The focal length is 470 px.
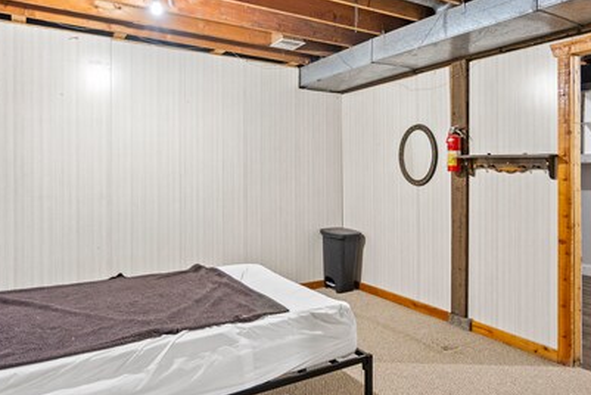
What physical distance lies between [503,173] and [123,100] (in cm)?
342

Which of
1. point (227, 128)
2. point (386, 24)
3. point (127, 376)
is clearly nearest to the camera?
point (127, 376)

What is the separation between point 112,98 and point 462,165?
3195 mm

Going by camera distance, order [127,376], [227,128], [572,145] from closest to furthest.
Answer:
1. [127,376]
2. [572,145]
3. [227,128]

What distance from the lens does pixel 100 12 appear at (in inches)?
147

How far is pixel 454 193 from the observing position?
160 inches

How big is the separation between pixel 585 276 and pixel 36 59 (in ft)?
21.8

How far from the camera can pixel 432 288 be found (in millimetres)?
4404

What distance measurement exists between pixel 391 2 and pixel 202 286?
2.53m

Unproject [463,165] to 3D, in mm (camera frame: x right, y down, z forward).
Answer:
(1473, -277, 3955)

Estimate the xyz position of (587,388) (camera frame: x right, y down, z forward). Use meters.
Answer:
(1.88, 1.23, 2.85)

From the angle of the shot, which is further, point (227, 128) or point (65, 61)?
point (227, 128)

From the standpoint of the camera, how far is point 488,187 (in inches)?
149

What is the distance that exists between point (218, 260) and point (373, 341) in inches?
74.3

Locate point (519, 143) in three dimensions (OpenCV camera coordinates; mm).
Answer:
(1755, -421, 3503)

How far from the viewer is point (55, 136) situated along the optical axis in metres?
4.16

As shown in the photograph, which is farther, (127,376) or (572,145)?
(572,145)

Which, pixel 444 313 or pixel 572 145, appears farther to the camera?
pixel 444 313

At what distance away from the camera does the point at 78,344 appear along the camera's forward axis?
2.19 meters

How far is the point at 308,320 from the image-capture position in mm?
2504

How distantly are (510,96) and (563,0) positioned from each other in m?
1.06

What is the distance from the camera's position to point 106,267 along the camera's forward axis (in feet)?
14.4

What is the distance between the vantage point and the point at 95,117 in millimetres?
4305
